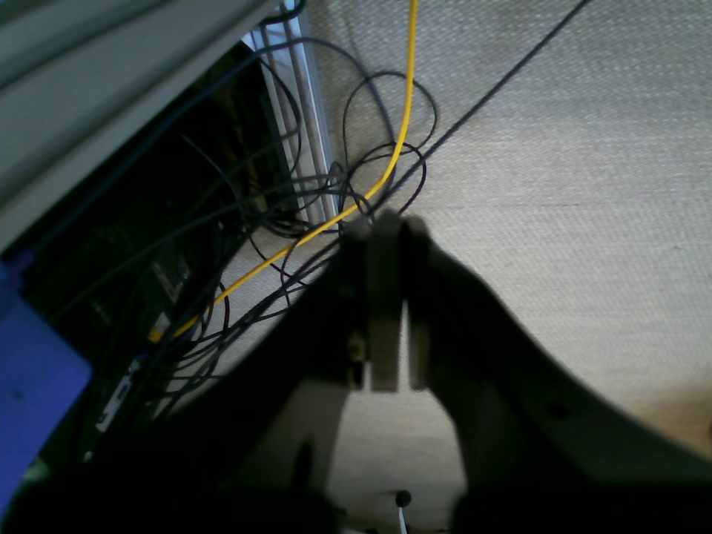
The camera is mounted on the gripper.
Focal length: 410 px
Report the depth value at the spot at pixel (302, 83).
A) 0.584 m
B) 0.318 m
A)
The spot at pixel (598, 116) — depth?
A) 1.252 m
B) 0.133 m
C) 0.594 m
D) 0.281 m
C)
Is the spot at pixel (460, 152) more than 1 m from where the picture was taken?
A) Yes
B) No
B)
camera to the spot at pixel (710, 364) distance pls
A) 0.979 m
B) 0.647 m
A)
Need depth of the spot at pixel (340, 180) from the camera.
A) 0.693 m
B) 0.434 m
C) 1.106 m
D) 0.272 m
A)
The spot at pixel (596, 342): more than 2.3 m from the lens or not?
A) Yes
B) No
B)
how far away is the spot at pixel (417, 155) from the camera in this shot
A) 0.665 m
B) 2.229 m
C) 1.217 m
A)
